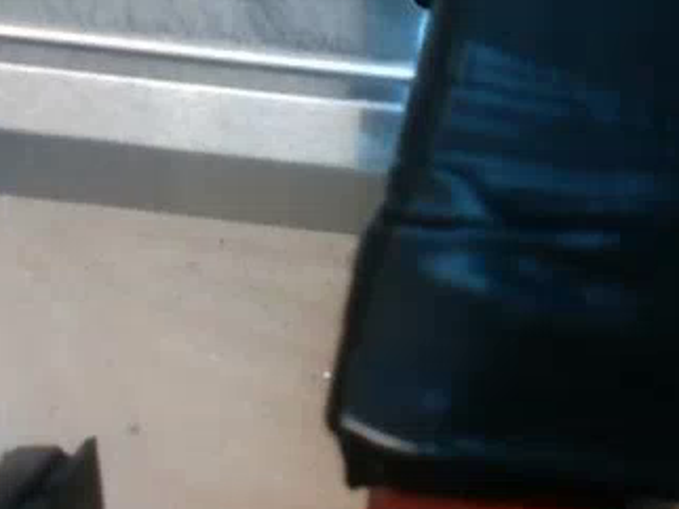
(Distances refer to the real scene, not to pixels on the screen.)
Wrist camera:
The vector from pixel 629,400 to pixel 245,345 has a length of 17.5 centimeters.
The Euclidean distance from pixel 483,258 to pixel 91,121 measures 13.6 centimeters.
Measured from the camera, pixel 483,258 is 8.9 centimeters away.
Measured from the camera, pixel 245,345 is 25.7 centimeters away.
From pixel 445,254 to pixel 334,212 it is 13.9 centimeters.
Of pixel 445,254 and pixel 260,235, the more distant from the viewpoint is pixel 260,235.
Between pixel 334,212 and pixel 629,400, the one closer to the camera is pixel 629,400.
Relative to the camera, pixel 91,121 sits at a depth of 21.3 centimeters.
